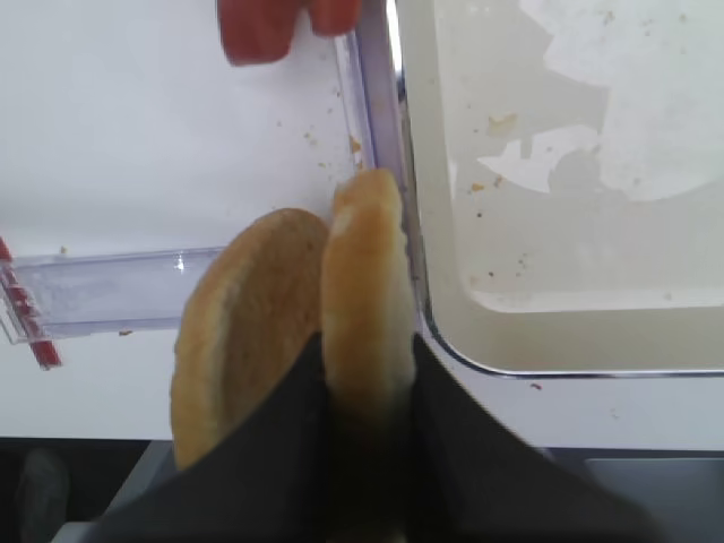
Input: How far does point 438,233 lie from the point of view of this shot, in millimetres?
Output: 195 mm
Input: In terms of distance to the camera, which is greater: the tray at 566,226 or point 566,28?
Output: the tray at 566,226
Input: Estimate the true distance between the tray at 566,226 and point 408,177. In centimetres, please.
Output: 5.7 cm
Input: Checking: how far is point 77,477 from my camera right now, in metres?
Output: 1.579 m
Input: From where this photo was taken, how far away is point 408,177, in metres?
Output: 0.177 m
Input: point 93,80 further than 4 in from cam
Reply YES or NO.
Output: YES
